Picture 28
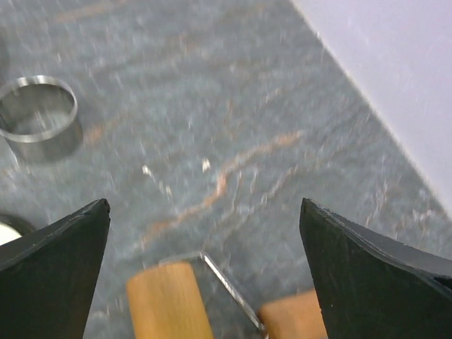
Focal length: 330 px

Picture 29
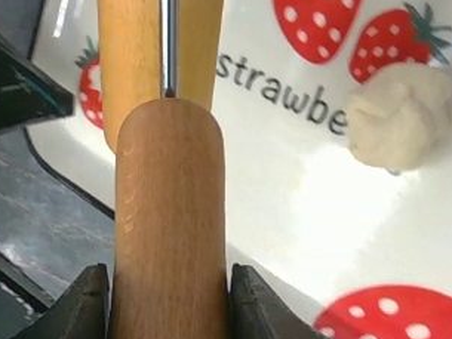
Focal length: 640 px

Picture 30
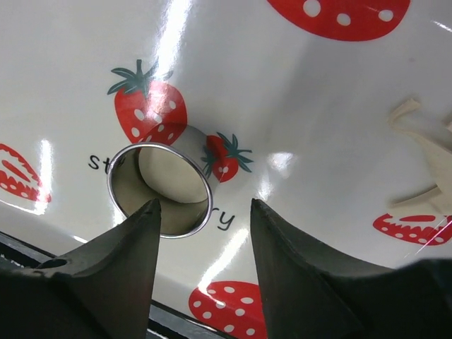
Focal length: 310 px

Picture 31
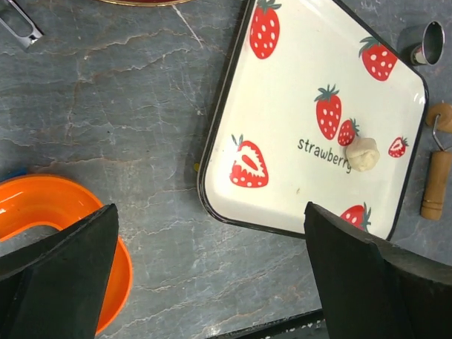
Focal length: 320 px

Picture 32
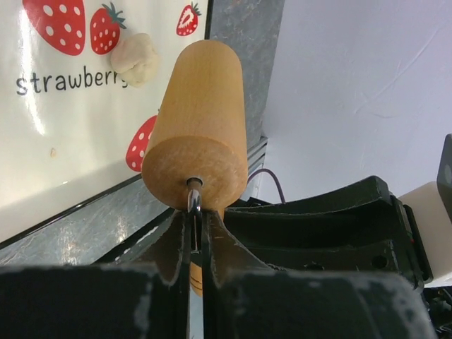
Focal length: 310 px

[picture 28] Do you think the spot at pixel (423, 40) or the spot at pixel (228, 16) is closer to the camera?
The spot at pixel (423, 40)
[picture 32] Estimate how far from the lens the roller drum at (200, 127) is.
12.0cm
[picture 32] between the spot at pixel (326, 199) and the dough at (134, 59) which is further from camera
The dough at (134, 59)
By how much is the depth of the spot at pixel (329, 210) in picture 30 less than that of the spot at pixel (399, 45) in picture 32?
41.7cm
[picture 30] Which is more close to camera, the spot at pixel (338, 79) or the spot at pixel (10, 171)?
The spot at pixel (338, 79)
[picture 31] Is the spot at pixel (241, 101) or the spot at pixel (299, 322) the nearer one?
The spot at pixel (241, 101)
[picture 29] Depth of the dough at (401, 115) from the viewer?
24.9cm
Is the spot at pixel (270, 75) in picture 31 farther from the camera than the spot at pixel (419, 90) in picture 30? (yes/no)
Yes
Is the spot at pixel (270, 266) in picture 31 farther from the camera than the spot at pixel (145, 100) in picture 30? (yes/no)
Yes
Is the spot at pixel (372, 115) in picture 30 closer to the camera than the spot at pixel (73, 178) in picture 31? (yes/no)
Yes
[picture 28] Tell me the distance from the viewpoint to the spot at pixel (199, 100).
30.4cm
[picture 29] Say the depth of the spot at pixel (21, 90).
33.9cm
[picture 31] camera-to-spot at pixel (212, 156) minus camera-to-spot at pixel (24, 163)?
7.9cm
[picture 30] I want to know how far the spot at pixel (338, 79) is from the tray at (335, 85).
0.3cm
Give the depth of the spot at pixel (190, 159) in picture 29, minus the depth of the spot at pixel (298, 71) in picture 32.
-54.9cm
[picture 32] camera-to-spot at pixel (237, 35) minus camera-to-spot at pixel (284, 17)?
-19.7cm
